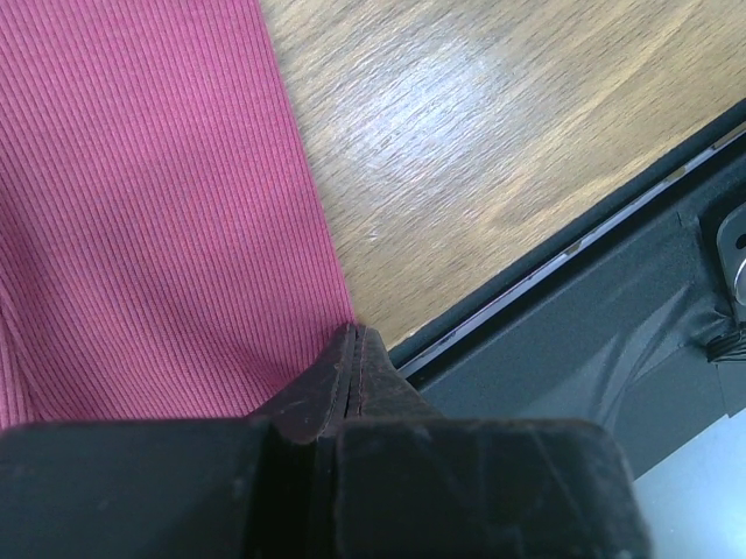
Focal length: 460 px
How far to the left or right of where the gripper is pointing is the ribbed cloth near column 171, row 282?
From here, 52 mm left.
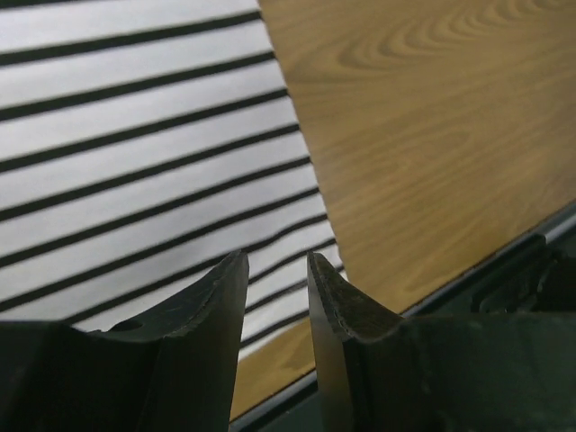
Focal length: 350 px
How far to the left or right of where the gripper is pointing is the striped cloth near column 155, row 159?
From here, 59 mm left.
